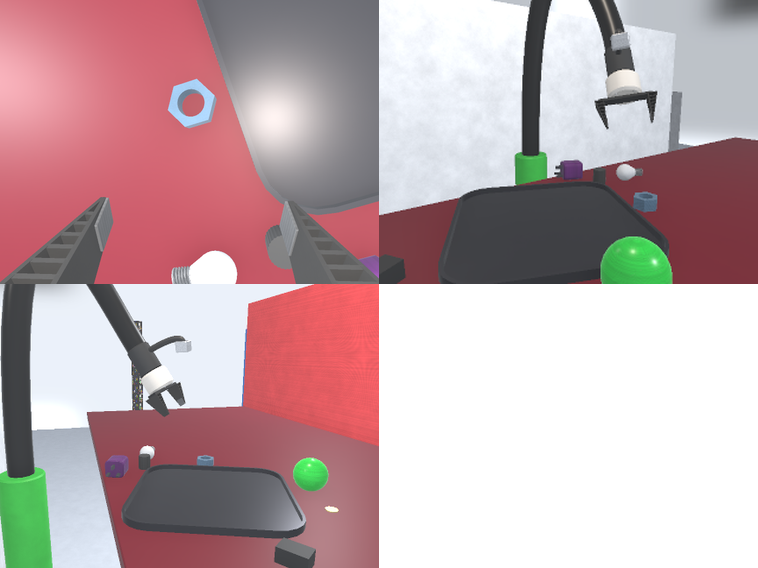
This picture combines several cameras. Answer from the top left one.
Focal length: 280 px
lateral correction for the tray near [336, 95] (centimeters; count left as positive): -12.1
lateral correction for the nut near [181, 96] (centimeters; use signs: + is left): 1.6
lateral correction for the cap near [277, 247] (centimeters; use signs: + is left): -6.5
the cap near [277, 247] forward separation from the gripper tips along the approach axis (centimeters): 5.5
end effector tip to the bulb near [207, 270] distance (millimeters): 126
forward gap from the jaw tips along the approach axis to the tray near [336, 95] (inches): 5.5
